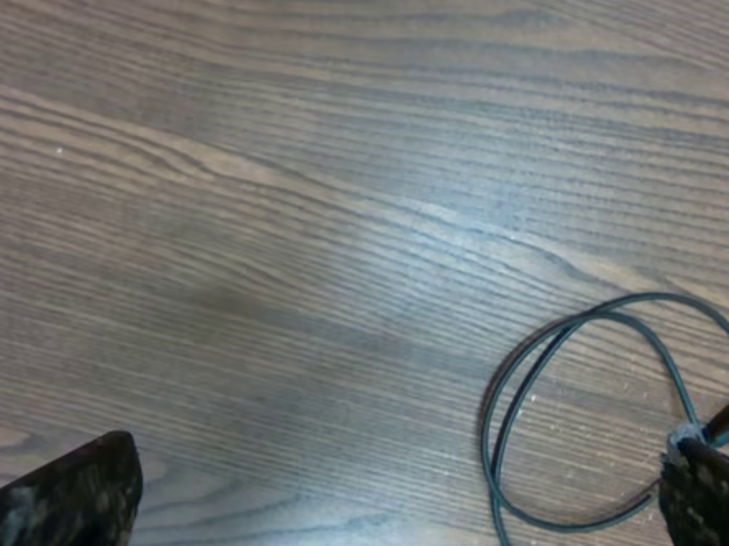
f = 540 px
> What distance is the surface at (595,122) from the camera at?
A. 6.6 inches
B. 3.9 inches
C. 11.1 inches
C
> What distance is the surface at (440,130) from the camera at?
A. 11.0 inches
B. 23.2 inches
A
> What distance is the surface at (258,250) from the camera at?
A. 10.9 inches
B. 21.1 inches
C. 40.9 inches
A
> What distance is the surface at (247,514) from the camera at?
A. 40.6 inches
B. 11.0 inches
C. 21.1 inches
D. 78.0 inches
B
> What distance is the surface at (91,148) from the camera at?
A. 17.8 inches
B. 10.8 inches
B
